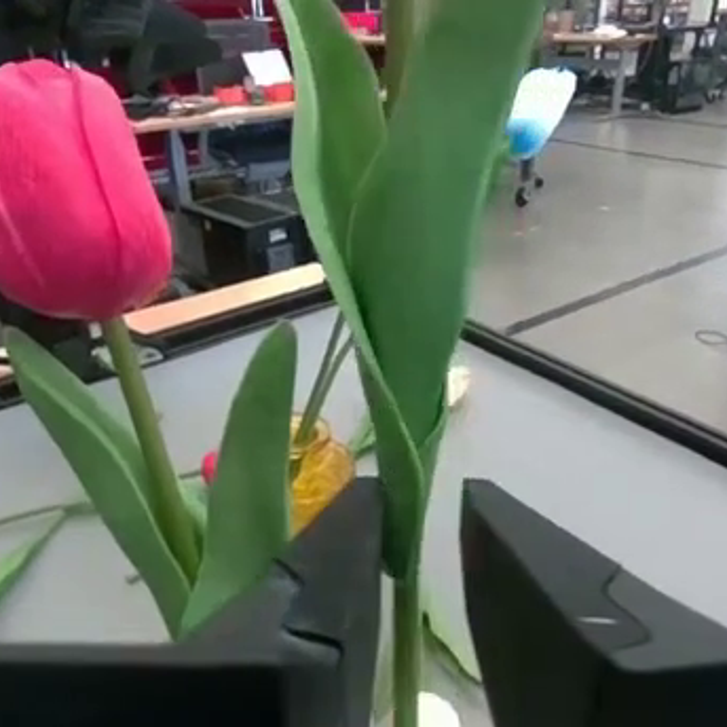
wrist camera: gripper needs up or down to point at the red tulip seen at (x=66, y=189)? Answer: up
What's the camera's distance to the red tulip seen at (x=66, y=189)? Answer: 100 mm
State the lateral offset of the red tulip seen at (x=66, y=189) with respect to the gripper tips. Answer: left 54 mm
